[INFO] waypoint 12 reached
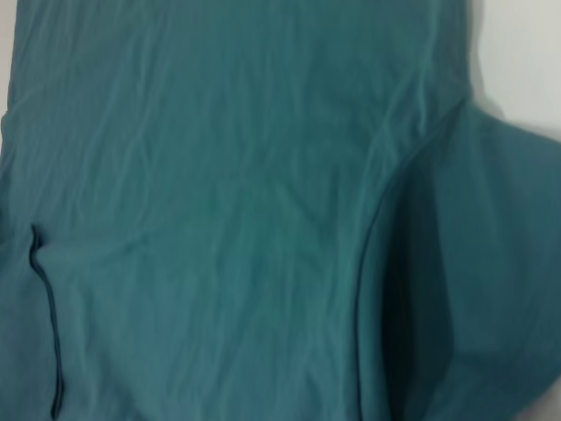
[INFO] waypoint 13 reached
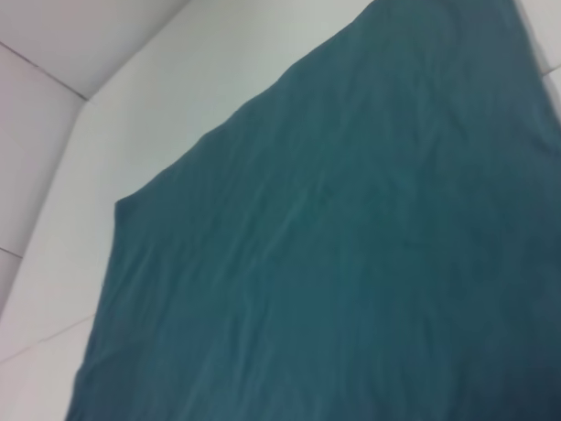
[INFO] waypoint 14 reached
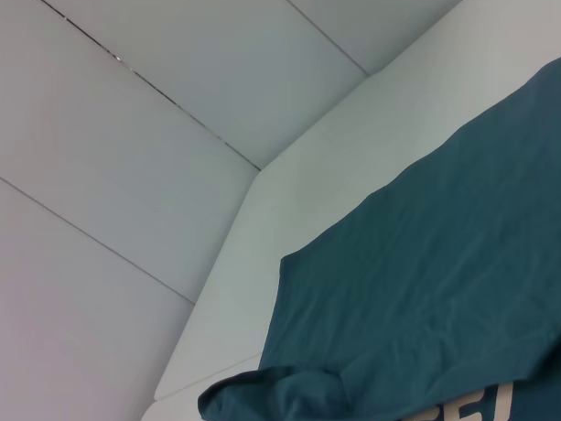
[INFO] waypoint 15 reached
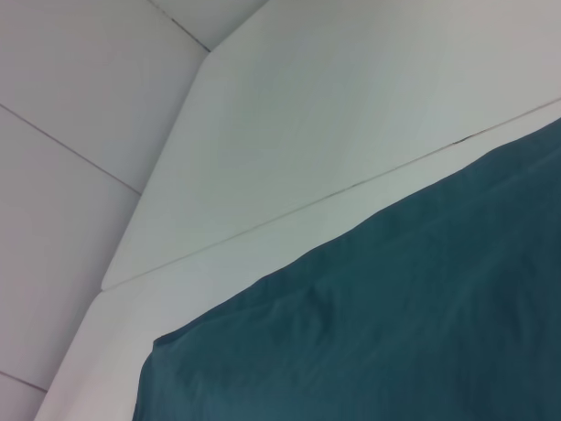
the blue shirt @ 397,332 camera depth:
37.4 cm
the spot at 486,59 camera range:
46.5 cm
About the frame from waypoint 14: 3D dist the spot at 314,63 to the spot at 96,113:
43.8 cm
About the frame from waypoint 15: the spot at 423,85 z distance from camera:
51.5 cm
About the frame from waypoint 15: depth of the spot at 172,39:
116.8 cm
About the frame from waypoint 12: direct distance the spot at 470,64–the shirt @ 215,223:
17.2 cm
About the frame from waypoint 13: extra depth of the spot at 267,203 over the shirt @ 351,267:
11.7 cm
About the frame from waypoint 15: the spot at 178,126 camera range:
110.2 cm
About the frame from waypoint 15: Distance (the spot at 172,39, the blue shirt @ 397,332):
95.7 cm
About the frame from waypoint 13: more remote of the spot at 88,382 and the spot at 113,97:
The spot at 113,97
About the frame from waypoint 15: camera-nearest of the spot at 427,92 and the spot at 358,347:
The spot at 358,347
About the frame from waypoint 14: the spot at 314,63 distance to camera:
107.3 cm
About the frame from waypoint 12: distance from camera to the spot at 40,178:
52.9 cm
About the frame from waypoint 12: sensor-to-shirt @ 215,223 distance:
34.3 cm
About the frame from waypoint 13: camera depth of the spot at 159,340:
51.5 cm
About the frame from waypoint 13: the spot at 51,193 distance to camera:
103.7 cm
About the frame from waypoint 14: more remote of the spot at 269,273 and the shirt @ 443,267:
The spot at 269,273
